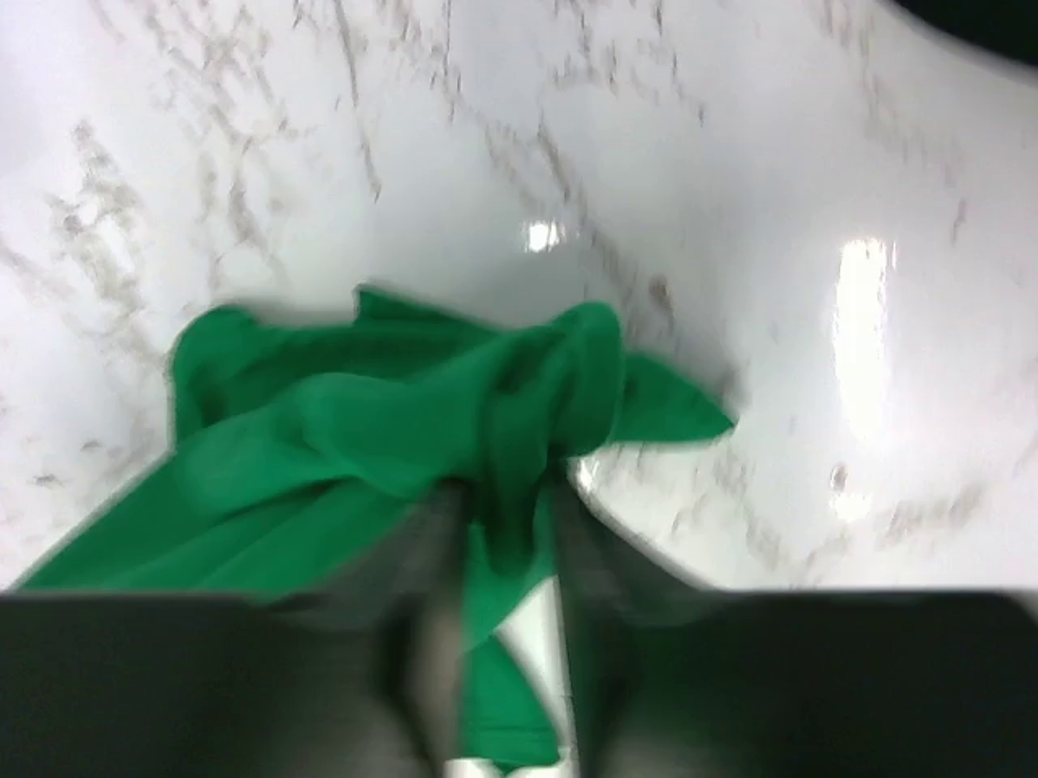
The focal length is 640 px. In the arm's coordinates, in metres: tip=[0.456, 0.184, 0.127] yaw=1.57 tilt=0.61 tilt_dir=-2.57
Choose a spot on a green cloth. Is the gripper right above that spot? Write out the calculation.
Green cloth: at (549, 393)
Going straight down, the gripper lands at: (507, 479)
Error right in the picture ≈ 0.006 m
Error up in the picture ≈ 0.017 m
Picture right, in the arm's axes = (cos(yaw), sin(yaw)) = (cos(1.57), sin(1.57)) = (0.001, 1.000)
Picture up, in the arm's axes = (-sin(yaw), cos(yaw)) = (-1.000, 0.001)
Move = error right × picture right + error up × picture up = 0.006 × (0.001, 1.000) + 0.017 × (-1.000, 0.001) = (-0.017, 0.006) m
New position = tip + move = (0.456, 0.184) + (-0.017, 0.006) = (0.439, 0.190) m
Distance to move = √((-0.017)² + 0.006²) = 0.018 m
Lined up (within 0.02 m)? 0.018 < 0.02, so yes
